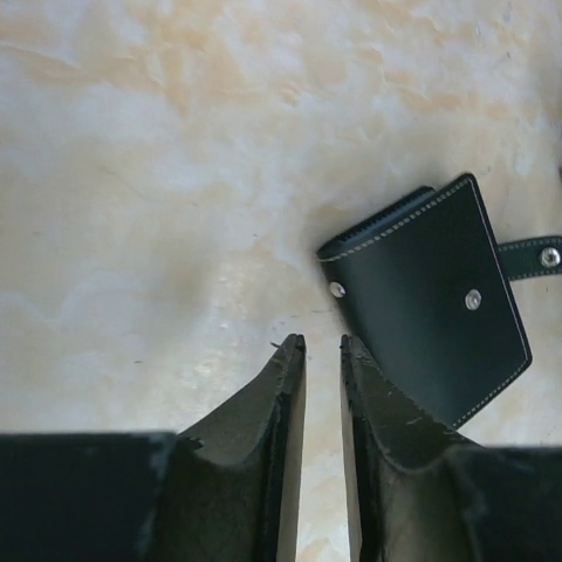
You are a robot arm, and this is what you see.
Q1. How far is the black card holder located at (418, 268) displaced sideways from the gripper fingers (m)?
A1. 0.04 m to the right

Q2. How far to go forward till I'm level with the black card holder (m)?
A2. 0.06 m

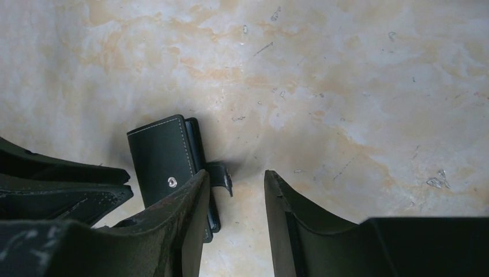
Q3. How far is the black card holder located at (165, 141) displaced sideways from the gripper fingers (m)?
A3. 0.06 m to the left

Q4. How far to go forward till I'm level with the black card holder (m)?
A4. 0.05 m

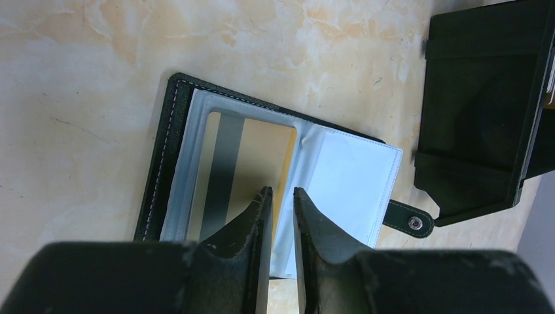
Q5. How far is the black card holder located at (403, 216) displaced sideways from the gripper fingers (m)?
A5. 0.09 m to the right

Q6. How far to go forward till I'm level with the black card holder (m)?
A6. 0.02 m

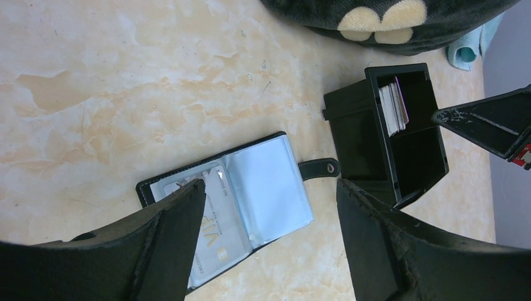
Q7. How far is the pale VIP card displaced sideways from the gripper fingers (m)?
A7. 0.04 m to the left

